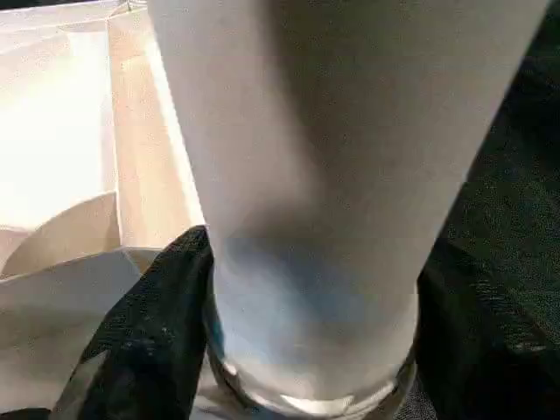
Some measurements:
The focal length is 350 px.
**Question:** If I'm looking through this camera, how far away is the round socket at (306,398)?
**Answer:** Approx. 7.5 cm

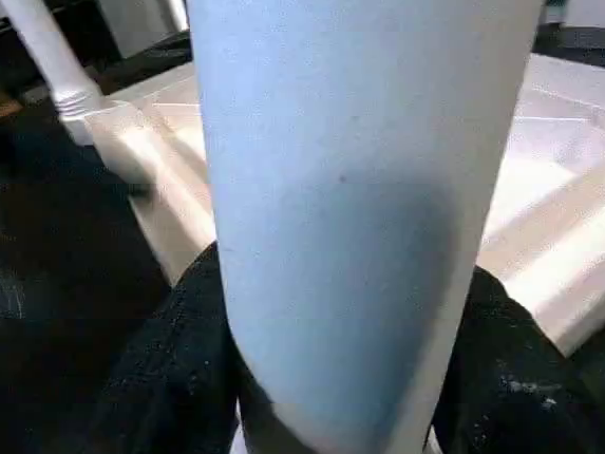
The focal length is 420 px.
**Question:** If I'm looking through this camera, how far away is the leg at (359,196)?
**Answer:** Approx. 5.6 cm

